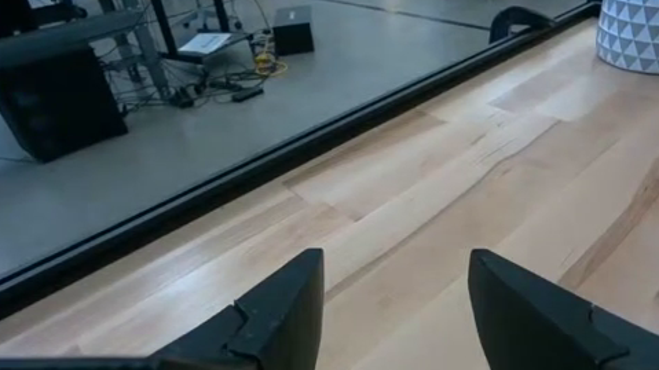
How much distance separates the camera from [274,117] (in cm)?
244.0

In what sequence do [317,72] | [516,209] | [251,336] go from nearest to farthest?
[251,336], [516,209], [317,72]

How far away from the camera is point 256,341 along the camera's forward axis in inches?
2.49

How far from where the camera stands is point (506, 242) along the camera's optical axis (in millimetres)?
286

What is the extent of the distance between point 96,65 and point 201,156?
751mm

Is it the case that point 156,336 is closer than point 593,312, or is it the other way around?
point 593,312

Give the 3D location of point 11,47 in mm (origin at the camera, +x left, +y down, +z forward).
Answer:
(1504, -652, 2198)

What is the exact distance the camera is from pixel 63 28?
2324mm

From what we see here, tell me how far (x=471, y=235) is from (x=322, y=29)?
3.612 meters

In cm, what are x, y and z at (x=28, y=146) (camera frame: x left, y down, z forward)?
(147.7, -18.8, 227.0)

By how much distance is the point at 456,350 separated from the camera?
0.228 meters

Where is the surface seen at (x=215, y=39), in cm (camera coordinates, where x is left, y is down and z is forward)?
(76.0, -97.5, 303.9)

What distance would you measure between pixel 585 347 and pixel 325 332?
0.203 m

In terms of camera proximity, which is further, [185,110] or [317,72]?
[317,72]

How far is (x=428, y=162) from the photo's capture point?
37.6 centimetres

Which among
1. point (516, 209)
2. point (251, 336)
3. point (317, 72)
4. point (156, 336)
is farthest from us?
point (317, 72)

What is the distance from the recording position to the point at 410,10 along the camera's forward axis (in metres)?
3.826

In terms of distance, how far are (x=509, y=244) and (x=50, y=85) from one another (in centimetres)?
249.9

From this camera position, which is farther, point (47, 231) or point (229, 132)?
point (229, 132)

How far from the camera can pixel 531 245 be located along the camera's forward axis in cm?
28.2

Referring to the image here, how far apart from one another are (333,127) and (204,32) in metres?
3.184

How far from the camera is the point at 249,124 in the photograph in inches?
94.37

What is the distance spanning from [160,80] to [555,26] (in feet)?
8.105
